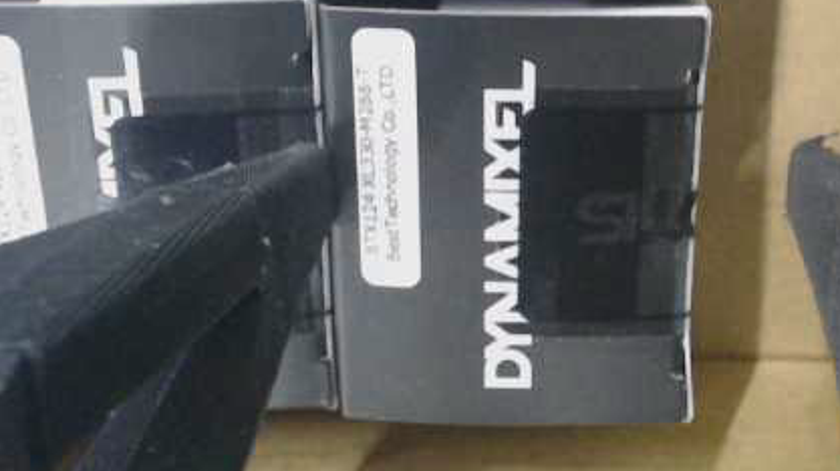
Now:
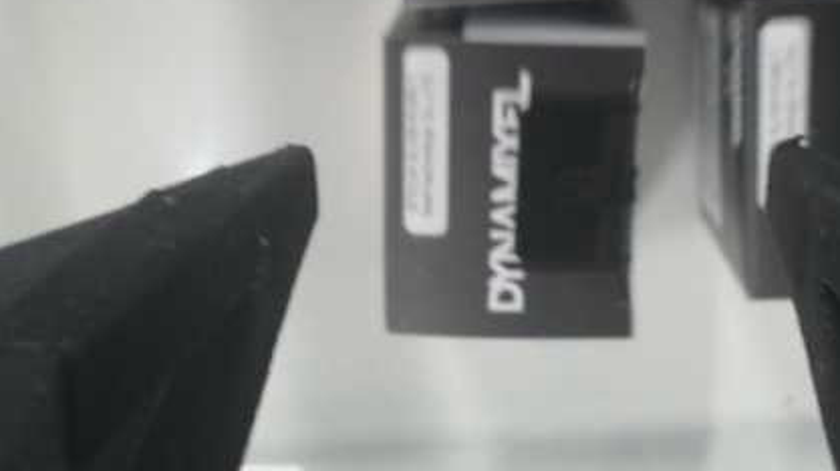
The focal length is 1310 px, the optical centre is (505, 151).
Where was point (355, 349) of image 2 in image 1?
out of view
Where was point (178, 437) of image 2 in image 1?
on the gripper
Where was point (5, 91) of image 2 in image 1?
out of view
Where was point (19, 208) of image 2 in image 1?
out of view
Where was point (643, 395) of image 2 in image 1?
out of view
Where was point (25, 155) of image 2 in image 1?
out of view
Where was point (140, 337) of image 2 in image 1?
on the gripper
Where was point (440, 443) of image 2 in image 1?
out of view
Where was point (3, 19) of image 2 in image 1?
out of view
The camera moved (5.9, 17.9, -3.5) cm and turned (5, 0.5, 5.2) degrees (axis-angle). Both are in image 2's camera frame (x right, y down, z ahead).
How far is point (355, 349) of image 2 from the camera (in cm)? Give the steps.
Same point in image 1: out of view, so can't triangulate
Depth ≈ 30.6 cm
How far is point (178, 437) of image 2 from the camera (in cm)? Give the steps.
Same point in image 1: it moves with the camera, so can't triangulate
Depth ≈ 12.3 cm
